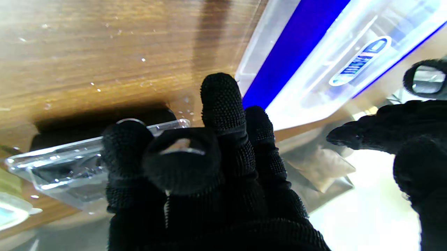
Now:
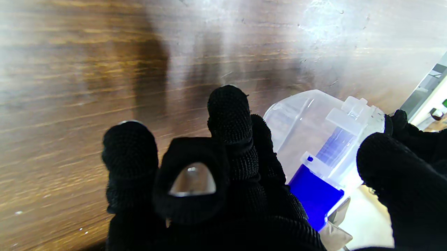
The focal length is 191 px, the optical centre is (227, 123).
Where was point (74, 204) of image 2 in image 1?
[76, 48]
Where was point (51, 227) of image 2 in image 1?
[59, 71]
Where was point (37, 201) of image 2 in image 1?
[35, 29]
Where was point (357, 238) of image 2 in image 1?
[362, 173]
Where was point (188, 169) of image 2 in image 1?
moved
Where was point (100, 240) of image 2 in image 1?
[111, 104]
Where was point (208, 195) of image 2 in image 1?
on the gripper
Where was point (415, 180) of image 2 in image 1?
on the gripper
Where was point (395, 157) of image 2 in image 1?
on the gripper
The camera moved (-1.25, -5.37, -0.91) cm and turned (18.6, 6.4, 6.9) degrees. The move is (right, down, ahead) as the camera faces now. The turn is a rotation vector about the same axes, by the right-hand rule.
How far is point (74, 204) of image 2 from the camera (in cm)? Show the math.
Same point in image 1: (76, 48)
Lens distortion: small
Without the rotation = (76, 48) rotated by (-18.6, -6.4, -6.9) degrees = (44, 130)
Shift in y = 130 - 204 = -74 px
Pixels from centre = 130 - 123 = 7 px
Depth = (focal length * move down - pixels from centre * move ahead) / shift = (191 * (-5.37) - 7 * (-0.91)) / (-74) = (-1025.67 - (-6.37)) / (-74) = -1019.3 / (-74) = 13.8 cm
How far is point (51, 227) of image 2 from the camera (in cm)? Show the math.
Same point in image 1: (59, 71)
Lens distortion: small
Without the rotation = (59, 71) rotated by (-18.6, -6.4, -6.9) degrees = (19, 156)
Shift in y = 156 - 227 = -71 px
Pixels from centre = 156 - 123 = 33 px
Depth = (focal length * move down - pixels from centre * move ahead) / shift = (191 * (-5.37) - 33 * (-0.91)) / (-71) = (-1025.67 - (-30.03)) / (-71) = -995.64 / (-71) = 14.0 cm
